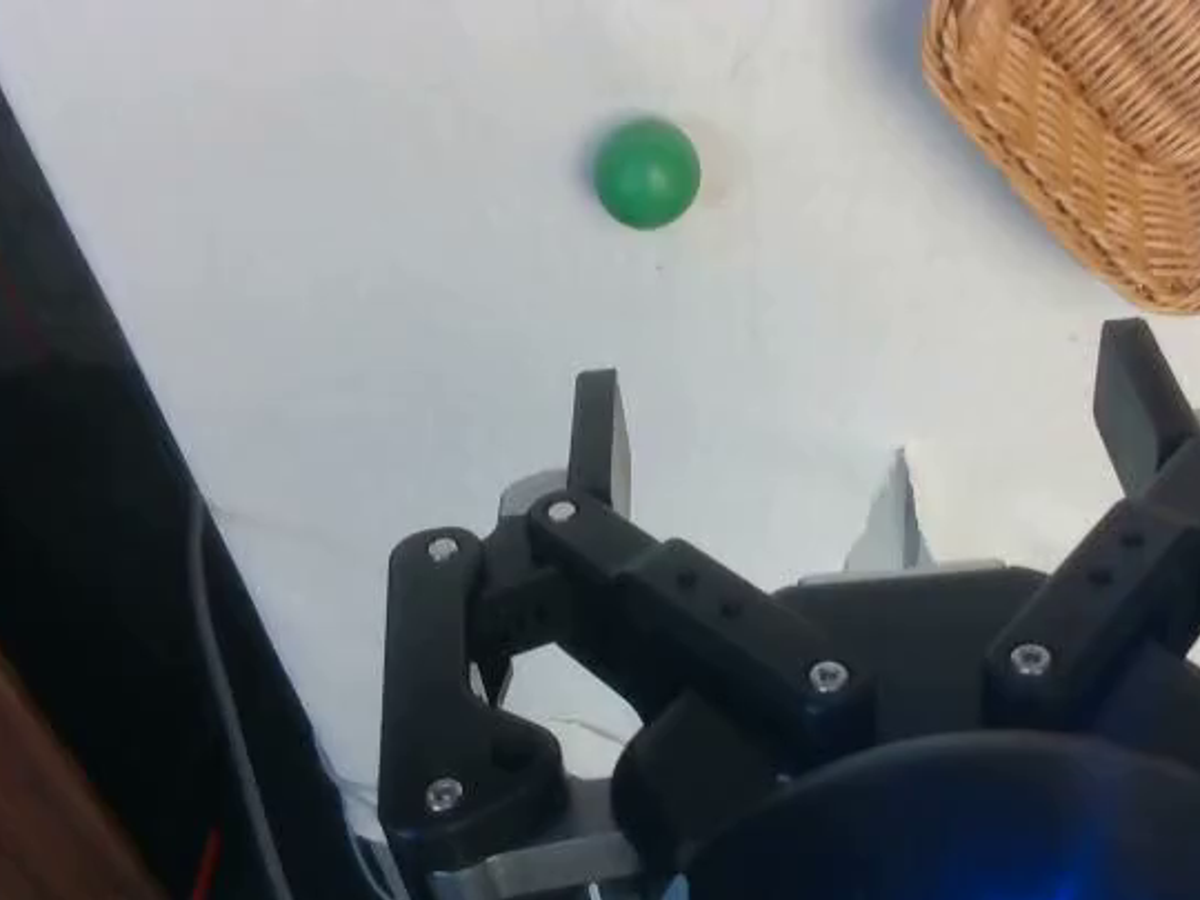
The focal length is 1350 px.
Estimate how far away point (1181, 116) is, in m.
0.546
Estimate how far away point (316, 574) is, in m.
0.777
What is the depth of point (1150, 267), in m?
0.554
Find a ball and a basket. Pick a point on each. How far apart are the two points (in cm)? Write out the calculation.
Ball: at (645, 172), depth ≈ 54.2 cm
Basket: at (1181, 134), depth ≈ 55.2 cm
Difference across the image ≈ 21.7 cm
Depth difference = 55.2 − 54.2 = 1.0 cm
Straight-line distance = √(difference across the image² + depth difference²) = √(21.7² + 1.0²) = 21.7 cm
